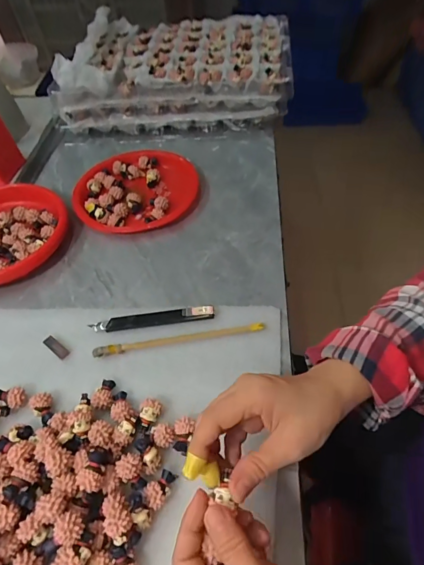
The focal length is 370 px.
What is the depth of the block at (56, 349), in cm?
40.2
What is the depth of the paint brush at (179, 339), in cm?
39.1
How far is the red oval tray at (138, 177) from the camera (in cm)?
54.6
